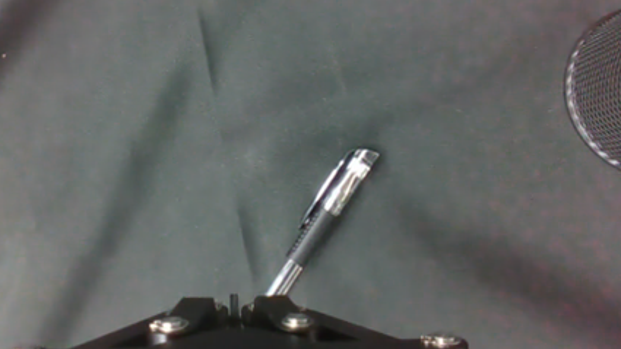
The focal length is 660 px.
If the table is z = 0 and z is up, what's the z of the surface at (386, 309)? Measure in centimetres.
~0.0 centimeters
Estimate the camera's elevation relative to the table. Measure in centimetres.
~32.2 centimeters
